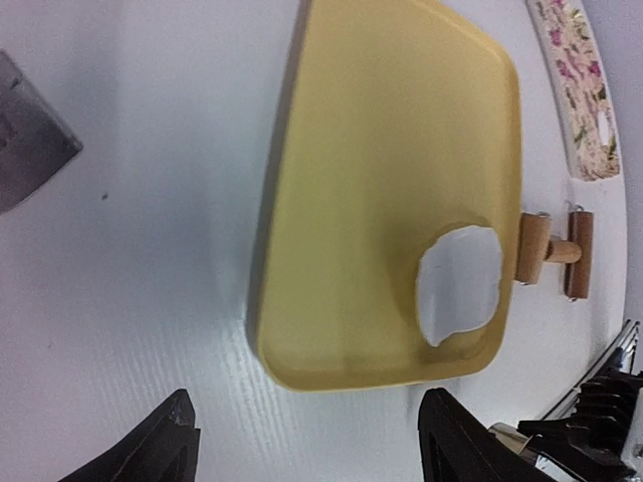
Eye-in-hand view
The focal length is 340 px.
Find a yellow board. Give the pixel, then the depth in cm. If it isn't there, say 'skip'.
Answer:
(382, 181), 22.3 centimeters
